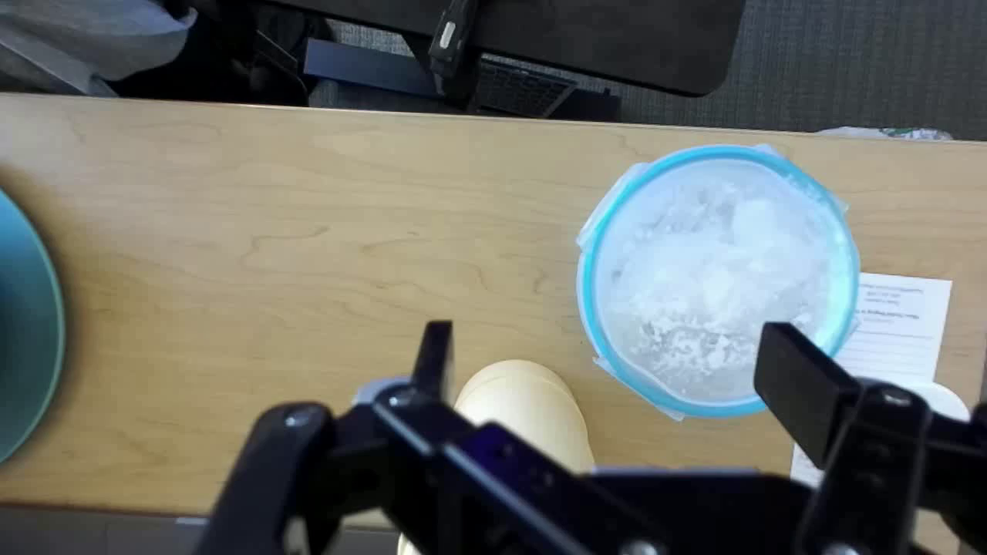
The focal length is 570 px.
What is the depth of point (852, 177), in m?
0.403
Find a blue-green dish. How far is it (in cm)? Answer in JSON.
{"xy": [26, 331], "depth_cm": 42.1}
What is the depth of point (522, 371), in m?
0.389
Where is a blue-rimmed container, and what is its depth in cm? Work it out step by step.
Pixel: (716, 270)
Opposite edges: (576, 288), (857, 274)
Apparent size = √((857 − 576)² + (288 − 274)²) = 281 px
True size ≈ 16.4 cm
Distance = focal length × true size ÷ apparent size = 570 × 16.4 ÷ 281 = 33.3 cm
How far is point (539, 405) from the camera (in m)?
0.340
